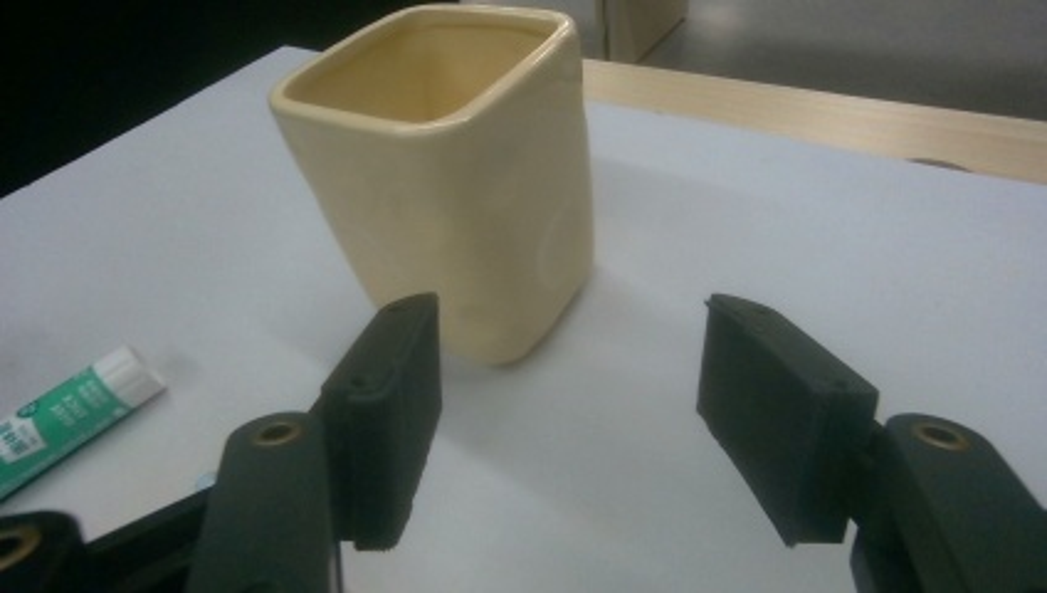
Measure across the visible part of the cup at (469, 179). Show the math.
True span ≈ 10.0 cm
Edges: (342, 245), (583, 121)
Span in pixels = √((583 - 342)² + (245 - 121)²) = 271 px
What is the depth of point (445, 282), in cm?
18.1
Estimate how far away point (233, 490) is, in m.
0.057
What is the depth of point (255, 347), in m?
0.252
